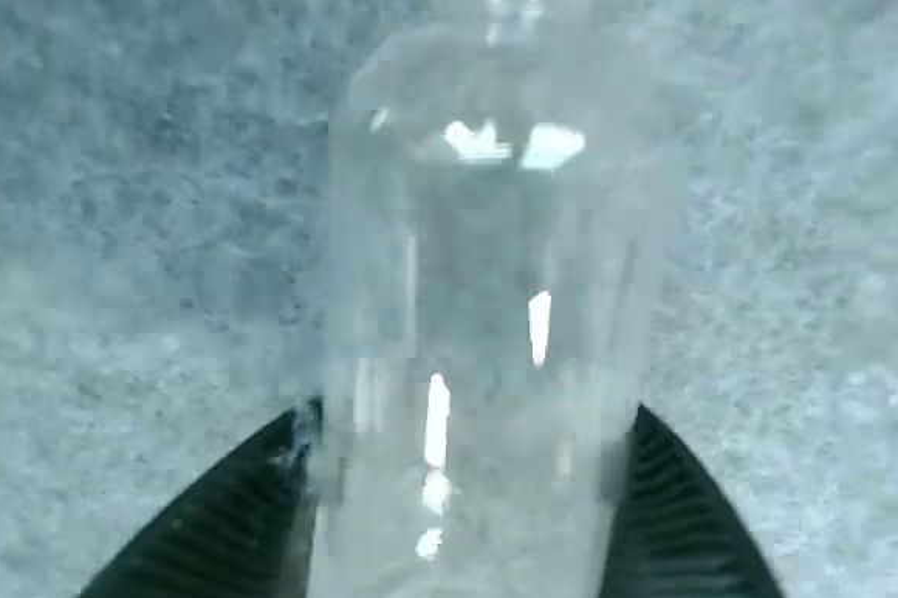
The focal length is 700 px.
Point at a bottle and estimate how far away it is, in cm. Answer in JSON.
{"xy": [503, 183], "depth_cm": 10.6}
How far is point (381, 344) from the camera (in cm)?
12.0
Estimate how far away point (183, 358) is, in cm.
13.4
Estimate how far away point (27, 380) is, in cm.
13.8
